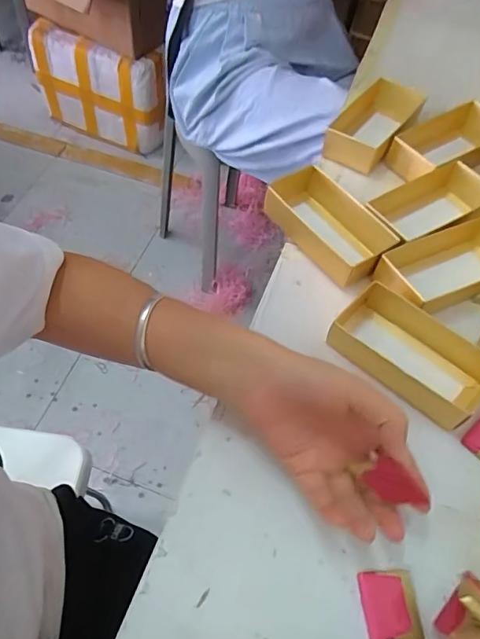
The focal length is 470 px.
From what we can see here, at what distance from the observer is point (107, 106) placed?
1564mm

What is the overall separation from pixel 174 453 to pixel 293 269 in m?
0.736

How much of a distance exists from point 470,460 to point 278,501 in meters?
0.141

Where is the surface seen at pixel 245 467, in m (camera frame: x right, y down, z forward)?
(0.004, 0.105, 0.326)

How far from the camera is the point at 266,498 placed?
315 millimetres

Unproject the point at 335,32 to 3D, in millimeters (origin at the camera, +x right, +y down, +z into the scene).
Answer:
(170, -520, 950)

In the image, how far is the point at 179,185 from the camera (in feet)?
5.277

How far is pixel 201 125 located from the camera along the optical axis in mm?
929

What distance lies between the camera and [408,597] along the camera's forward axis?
0.283 metres

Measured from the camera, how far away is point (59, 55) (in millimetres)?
1521

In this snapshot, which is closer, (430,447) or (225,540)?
(225,540)

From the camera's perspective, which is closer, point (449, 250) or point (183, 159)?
point (449, 250)

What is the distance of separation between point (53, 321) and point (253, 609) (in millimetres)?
248

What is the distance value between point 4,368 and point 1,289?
993 millimetres

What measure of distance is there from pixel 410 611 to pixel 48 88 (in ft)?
5.935

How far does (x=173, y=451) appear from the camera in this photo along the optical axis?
1051mm

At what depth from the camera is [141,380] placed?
1.126 m

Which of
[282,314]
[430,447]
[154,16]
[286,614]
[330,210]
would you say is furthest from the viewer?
[154,16]

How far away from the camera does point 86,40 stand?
147.9 centimetres

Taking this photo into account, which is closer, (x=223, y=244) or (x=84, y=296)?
(x=84, y=296)

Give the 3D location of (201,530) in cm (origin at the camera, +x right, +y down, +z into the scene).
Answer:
(-2.6, 14.2, 30.0)

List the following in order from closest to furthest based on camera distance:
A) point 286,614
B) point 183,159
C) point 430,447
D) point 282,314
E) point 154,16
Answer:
1. point 286,614
2. point 430,447
3. point 282,314
4. point 154,16
5. point 183,159

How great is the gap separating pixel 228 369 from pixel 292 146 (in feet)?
2.012
